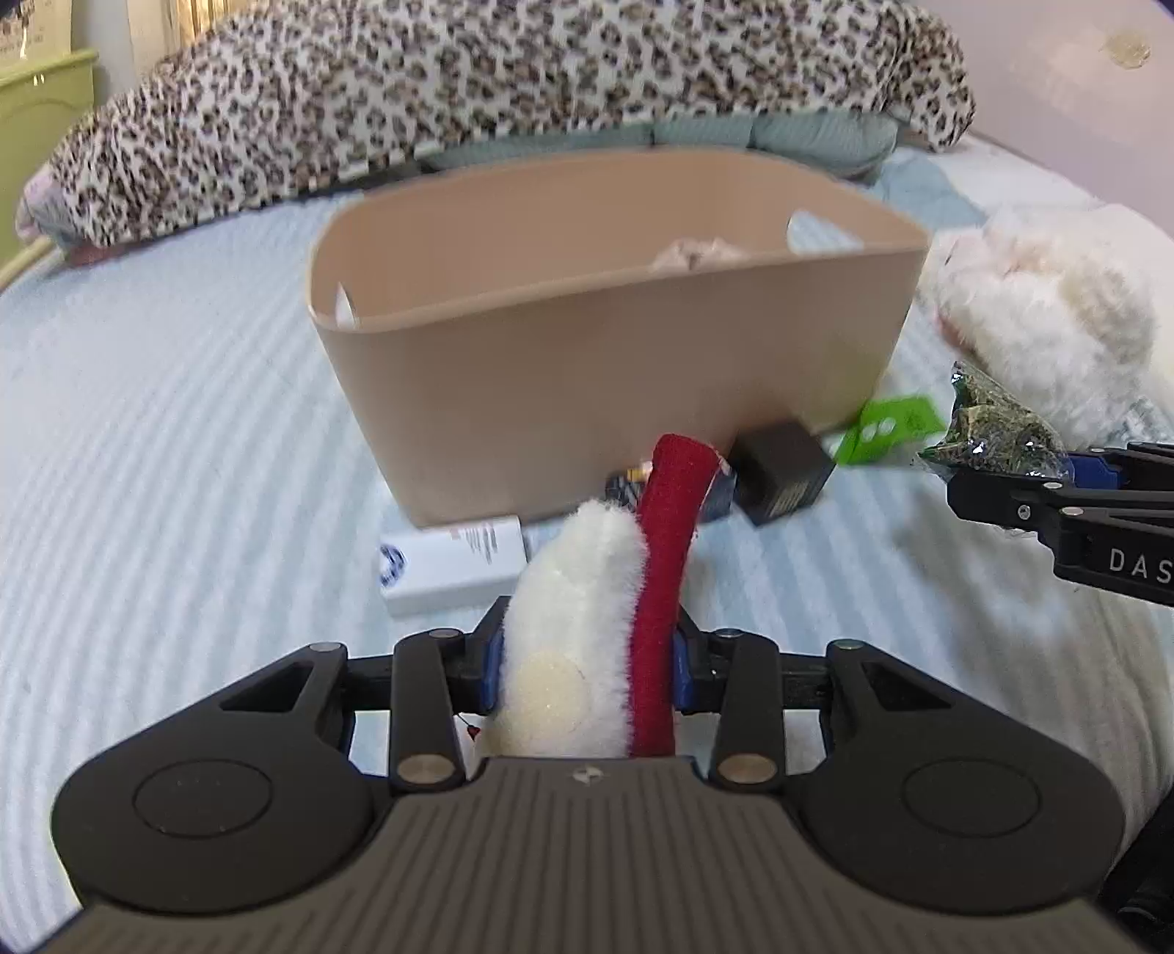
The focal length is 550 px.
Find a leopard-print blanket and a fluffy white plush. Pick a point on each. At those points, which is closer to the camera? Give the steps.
Leopard-print blanket: pixel (295, 97), depth ~ 49.0 cm
Fluffy white plush: pixel (572, 607), depth ~ 11.2 cm
Depths: 11.2 < 49.0
Closer to the camera: fluffy white plush
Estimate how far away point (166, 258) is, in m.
0.520
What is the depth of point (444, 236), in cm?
31.6
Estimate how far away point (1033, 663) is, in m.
0.183
